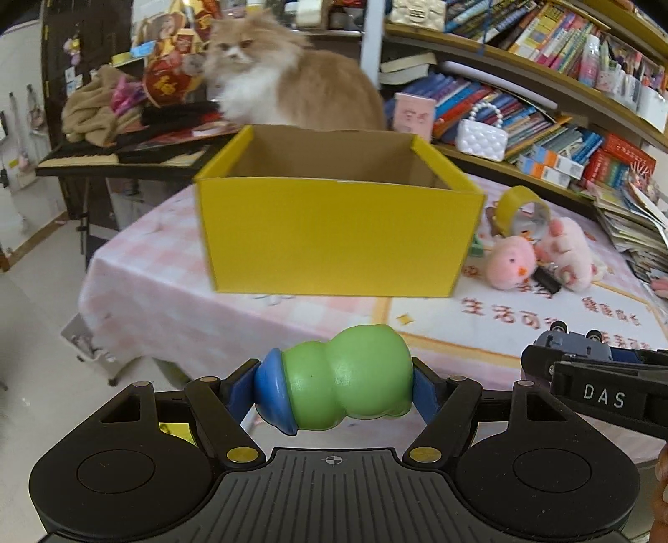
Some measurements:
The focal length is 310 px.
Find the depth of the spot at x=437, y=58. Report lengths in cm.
59.7 centimetres

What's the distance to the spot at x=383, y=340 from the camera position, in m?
0.130 metres

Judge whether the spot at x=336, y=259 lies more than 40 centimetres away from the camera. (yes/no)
no

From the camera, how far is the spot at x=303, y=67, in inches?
17.5 inches

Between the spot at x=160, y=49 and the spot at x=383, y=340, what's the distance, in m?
0.989 metres

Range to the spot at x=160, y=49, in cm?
58.6 centimetres

